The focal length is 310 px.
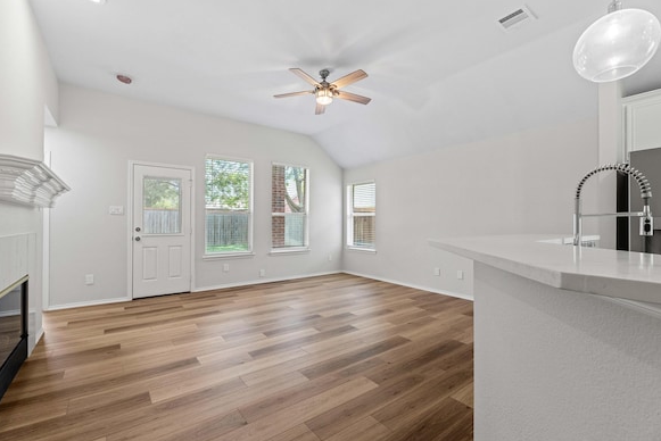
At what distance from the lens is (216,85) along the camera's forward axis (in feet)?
13.1

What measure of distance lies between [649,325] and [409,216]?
4919 mm

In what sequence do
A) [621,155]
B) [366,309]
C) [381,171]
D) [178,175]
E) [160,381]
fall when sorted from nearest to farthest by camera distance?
[160,381] < [621,155] < [366,309] < [178,175] < [381,171]

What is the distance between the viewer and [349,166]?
6629 millimetres

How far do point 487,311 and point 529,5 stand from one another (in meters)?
2.58

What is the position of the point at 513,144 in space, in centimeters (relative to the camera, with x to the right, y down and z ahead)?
(243, -101, 420)

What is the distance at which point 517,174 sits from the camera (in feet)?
13.8

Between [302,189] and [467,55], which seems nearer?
[467,55]

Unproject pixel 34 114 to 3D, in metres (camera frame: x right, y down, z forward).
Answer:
(-2.71, -0.97, 2.74)

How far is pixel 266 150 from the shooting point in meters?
5.72

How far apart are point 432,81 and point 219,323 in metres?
3.82

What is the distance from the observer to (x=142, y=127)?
4495 millimetres

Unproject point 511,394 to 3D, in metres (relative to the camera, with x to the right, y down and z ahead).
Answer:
(0.64, 0.62, 1.12)

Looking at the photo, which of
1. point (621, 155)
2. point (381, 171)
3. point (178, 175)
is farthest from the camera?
point (381, 171)

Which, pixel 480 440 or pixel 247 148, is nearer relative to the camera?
pixel 480 440

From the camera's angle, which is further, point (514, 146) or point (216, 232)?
point (216, 232)

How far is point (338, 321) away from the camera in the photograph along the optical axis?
11.6 ft

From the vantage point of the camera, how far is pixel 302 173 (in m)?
6.31

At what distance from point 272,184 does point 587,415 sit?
5.49 meters

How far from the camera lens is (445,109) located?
4.24 m

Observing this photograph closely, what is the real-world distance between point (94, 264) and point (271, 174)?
3054 millimetres

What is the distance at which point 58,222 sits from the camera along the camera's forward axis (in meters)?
3.90

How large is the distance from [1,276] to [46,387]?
2.68 feet
